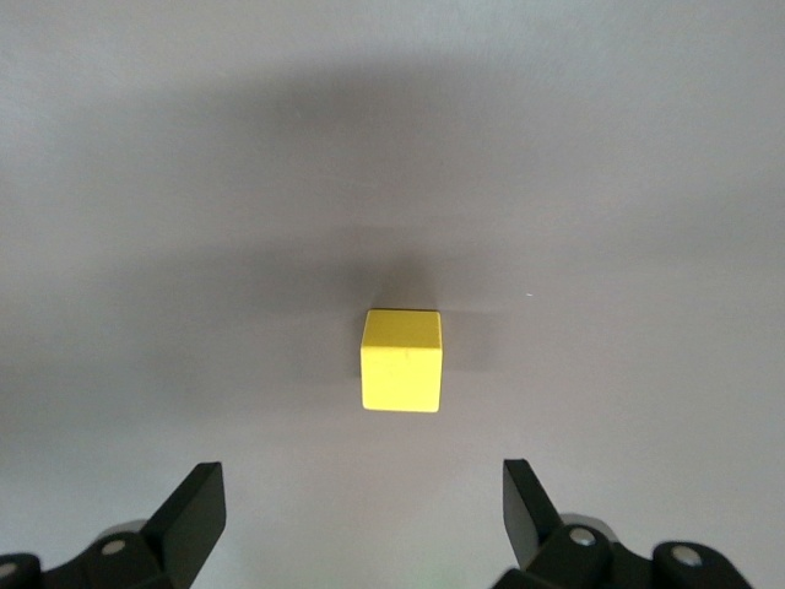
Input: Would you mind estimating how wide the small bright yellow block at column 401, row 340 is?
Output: I'd say 4.9 cm.
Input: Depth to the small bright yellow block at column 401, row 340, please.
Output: Maybe 29.4 cm.
